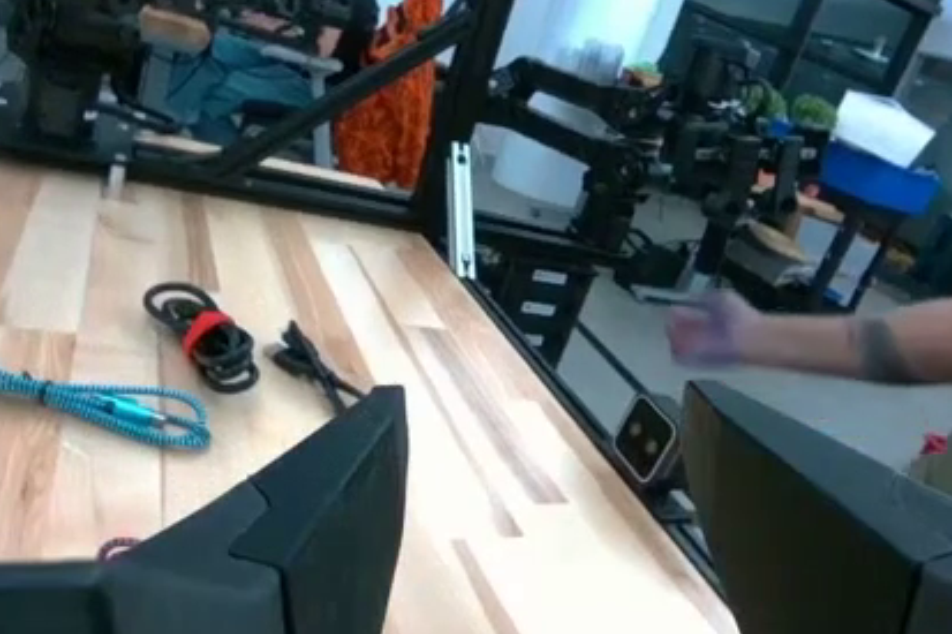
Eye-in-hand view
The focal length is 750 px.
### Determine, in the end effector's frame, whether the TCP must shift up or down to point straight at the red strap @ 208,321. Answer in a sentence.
In the end effector's frame, the vertical direction toward the red strap @ 208,321 is down.

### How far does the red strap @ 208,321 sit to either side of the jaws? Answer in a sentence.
Measured sideways from the fingers, the position of the red strap @ 208,321 is 16.7 cm to the left.

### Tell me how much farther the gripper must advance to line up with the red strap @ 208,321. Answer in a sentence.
Along the tool axis, the red strap @ 208,321 sits beyond the tool tip by 30.5 cm.

